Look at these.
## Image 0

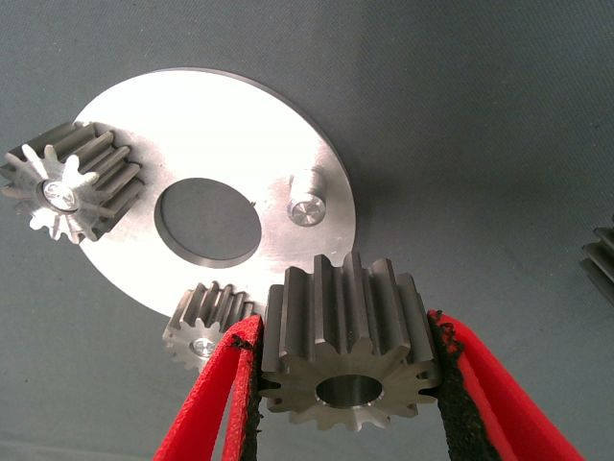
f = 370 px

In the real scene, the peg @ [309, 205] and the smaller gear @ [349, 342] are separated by seven centimetres, point to point.
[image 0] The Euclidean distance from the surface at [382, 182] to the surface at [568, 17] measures nine centimetres.
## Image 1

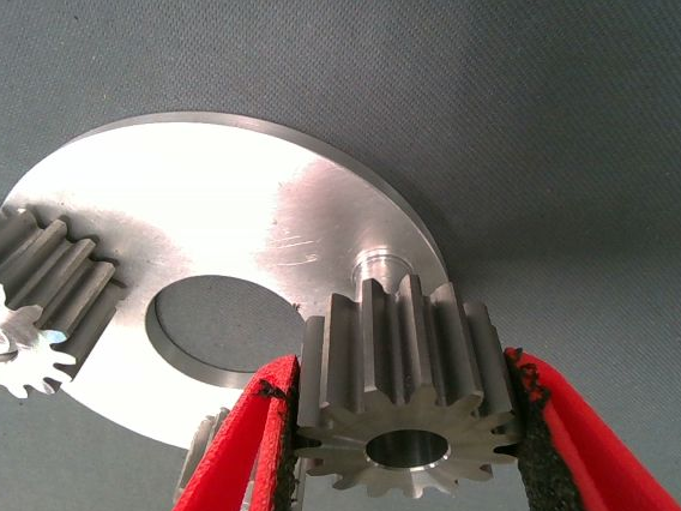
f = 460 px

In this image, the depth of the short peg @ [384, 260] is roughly twelve centimetres.
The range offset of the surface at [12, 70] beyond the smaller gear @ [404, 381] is two centimetres.
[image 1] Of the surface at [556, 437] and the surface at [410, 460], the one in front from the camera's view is the surface at [556, 437].
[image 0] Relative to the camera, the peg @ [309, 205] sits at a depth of thirteen centimetres.
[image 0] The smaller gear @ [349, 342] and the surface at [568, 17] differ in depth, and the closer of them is the smaller gear @ [349, 342].
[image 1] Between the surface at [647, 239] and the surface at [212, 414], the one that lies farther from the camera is the surface at [212, 414].
